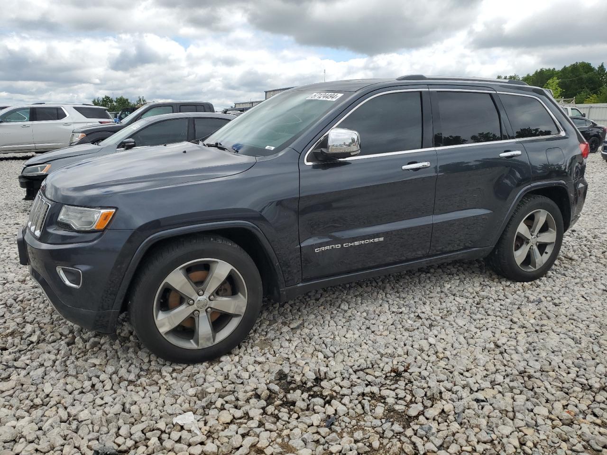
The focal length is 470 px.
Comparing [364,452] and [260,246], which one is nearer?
[364,452]

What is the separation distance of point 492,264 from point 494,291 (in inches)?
11.7

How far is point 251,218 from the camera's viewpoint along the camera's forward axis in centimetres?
305

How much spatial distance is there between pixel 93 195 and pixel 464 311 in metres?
3.01

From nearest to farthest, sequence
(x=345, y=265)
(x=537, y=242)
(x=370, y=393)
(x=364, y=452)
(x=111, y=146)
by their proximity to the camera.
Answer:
(x=364, y=452) < (x=370, y=393) < (x=345, y=265) < (x=537, y=242) < (x=111, y=146)

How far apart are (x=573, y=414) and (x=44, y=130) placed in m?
15.5

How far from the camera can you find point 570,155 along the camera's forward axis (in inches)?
176

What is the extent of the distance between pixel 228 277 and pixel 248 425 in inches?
38.0

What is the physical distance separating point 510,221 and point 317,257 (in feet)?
6.62

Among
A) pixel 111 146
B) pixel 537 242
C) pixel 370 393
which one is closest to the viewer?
pixel 370 393

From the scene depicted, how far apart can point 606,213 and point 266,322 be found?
6616 mm

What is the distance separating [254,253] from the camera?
3342 mm

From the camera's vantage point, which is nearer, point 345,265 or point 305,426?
point 305,426

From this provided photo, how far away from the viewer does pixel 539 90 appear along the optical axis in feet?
14.8

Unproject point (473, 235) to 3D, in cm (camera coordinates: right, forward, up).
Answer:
(147, 407, -7)

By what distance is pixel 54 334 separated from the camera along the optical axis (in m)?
3.54

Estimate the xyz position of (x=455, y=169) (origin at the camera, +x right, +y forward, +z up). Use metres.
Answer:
(1.23, 3.82, 0.47)

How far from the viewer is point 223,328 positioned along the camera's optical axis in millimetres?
3197

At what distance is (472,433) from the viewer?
2.56 metres

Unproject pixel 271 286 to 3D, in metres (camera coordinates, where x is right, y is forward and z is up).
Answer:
(-0.23, 3.38, -0.42)

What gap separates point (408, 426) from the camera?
2.64m

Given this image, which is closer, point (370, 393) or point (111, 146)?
point (370, 393)

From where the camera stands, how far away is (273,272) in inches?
128
